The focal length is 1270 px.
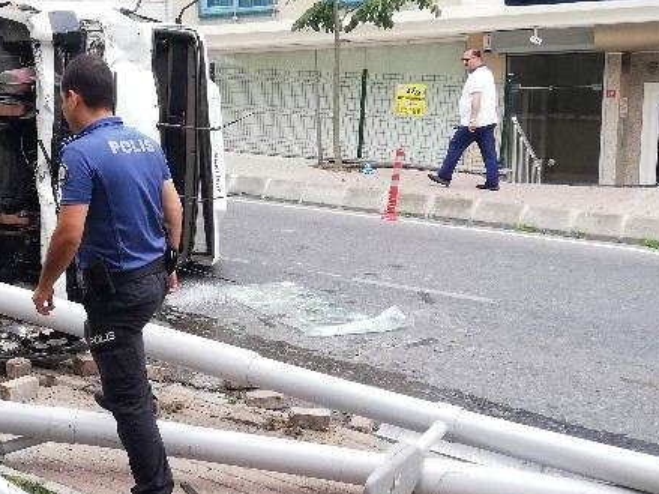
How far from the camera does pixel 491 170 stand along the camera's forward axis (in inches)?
639

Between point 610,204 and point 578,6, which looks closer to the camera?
point 610,204

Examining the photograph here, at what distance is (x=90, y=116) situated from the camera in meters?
4.91

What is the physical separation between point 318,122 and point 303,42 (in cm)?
303

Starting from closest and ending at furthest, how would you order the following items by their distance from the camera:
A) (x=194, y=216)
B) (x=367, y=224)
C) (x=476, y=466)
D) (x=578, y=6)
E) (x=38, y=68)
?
(x=476, y=466)
(x=38, y=68)
(x=194, y=216)
(x=367, y=224)
(x=578, y=6)

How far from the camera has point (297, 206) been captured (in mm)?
15409

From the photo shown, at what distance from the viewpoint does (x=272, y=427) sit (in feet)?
21.9

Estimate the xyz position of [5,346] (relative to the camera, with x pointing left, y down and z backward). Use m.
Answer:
(1.95, 0.59, -7.47)

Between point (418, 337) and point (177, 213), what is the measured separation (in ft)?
13.2

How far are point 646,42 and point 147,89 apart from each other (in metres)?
13.7

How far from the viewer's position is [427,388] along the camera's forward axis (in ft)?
25.9

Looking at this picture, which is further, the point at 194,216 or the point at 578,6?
the point at 578,6

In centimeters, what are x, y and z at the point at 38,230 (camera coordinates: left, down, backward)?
(198, -12, -850)

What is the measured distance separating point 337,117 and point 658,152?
5736 mm

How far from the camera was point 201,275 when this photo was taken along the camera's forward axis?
10592 mm

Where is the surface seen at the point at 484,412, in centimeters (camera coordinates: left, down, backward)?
(-89, 96, -749)

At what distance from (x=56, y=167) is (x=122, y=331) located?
3.65m

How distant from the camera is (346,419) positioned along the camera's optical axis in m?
7.10

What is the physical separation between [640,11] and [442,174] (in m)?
5.66

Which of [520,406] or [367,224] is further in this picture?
[367,224]

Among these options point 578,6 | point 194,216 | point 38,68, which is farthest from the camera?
point 578,6

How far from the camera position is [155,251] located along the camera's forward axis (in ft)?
16.2

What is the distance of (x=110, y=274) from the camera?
4828 millimetres
